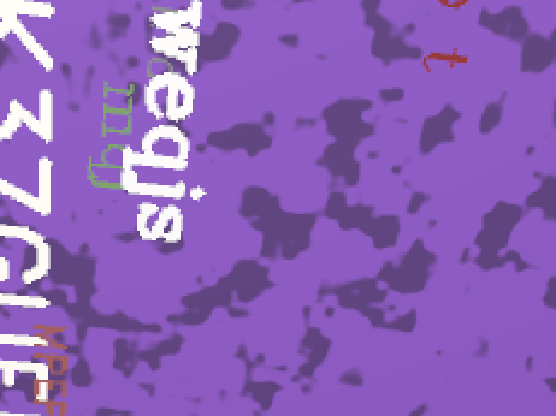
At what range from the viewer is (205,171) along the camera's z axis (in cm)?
12.3

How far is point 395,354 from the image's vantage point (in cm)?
13.5

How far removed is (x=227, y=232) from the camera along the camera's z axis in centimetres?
12.6

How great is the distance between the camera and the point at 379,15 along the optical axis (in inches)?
4.60

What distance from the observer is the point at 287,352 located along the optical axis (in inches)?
5.27
